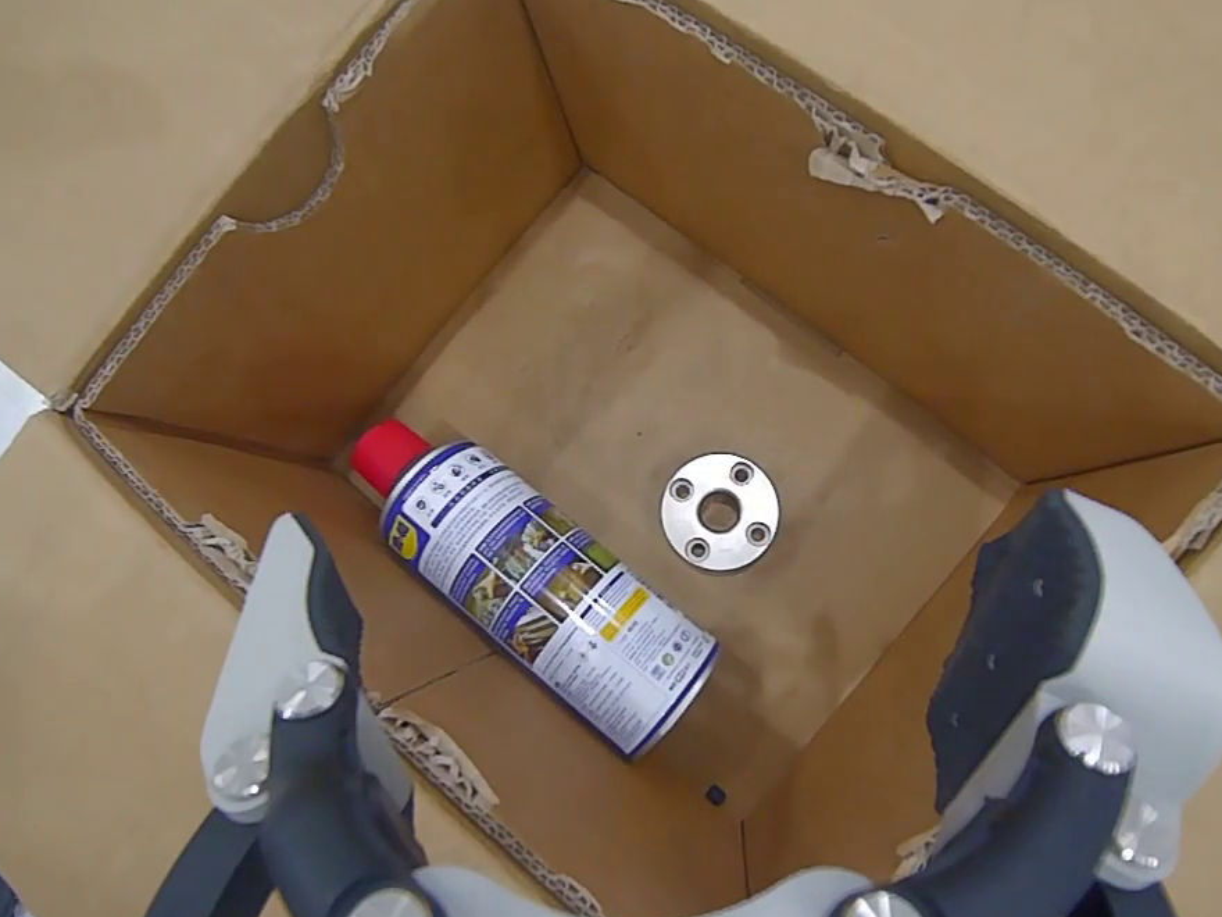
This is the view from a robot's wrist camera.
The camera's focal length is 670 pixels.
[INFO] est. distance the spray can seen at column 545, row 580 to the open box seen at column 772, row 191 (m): 0.18
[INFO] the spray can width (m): 0.06
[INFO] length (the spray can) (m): 0.19
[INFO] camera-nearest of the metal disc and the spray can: spray can
